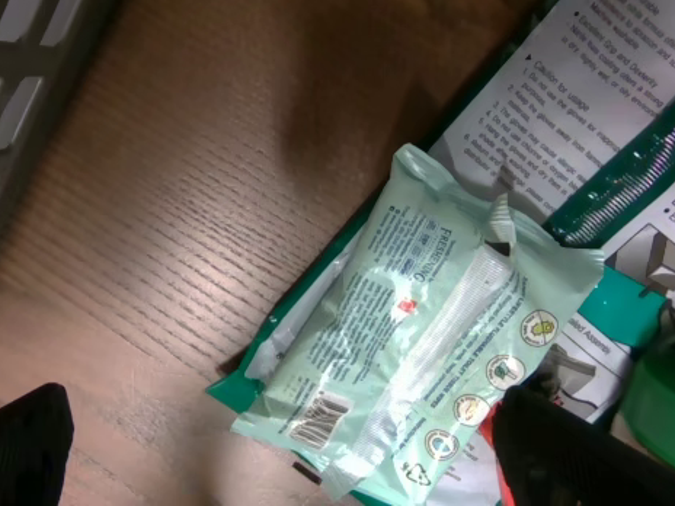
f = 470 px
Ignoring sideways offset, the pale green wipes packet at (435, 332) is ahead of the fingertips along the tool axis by 6.4 centimetres.
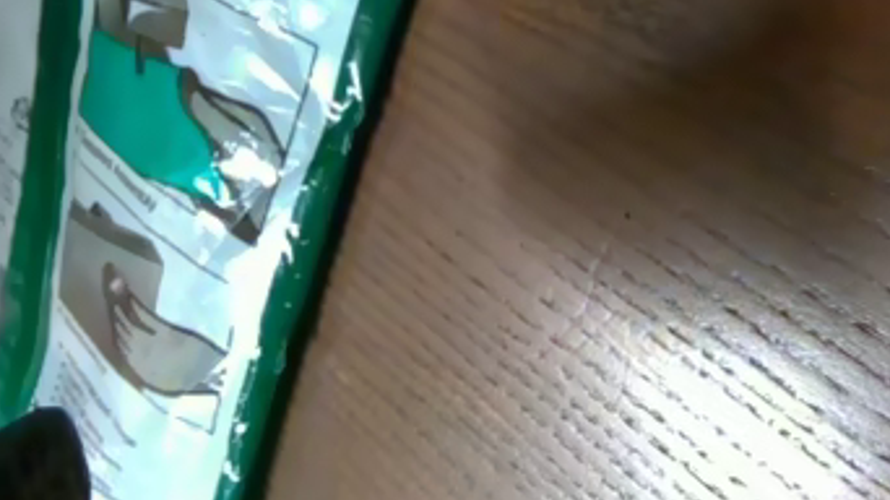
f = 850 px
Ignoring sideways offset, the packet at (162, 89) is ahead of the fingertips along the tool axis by 6.5 centimetres.
